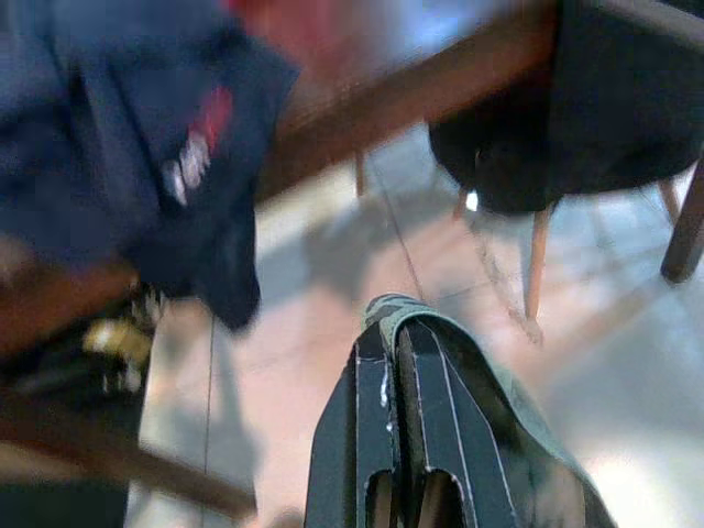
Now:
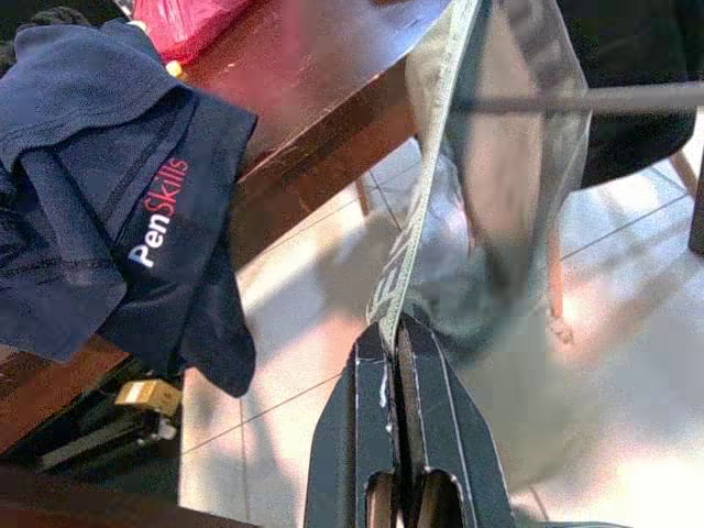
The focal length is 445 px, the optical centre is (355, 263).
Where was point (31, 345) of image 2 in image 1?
[51, 255]
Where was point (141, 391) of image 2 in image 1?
[110, 339]
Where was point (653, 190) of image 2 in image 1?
[637, 214]
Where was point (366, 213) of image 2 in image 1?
[361, 196]
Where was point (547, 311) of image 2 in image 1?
[522, 312]
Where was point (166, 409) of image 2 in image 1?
[135, 356]
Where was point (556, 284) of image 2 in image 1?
[534, 285]
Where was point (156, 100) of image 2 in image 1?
[213, 36]
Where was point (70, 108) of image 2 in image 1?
[130, 28]
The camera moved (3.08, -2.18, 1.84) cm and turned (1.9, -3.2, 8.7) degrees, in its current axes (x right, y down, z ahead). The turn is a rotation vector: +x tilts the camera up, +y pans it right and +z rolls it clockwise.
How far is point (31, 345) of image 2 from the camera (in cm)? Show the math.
Match in image 1: (51, 255)
Lens distortion: small
Corrected for the turn = (51, 255) rotated by (-1.9, 3.2, -8.7) degrees = (89, 312)
Parallax in x = 89 - 31 = 58 px
Pixels from centre = 89 - 355 = -266 px
Depth = (focal length × move right - pixels from centre × move ahead) / parallax = (445 × 3.08 - (-266) × 1.84) / 58 = (1370.6 - (-489.44)) / 58 = 1860.04 / 58 = 32.1 cm
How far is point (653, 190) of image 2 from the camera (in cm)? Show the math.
Match in image 1: (637, 214)
Lens distortion: small
Corrected for the turn = (637, 214) rotated by (-1.9, 3.2, -8.7) degrees = (662, 182)
Parallax in x = 662 - 653 = 9 px, too small to triangulate
Depth by eye ≈ 89.5 cm
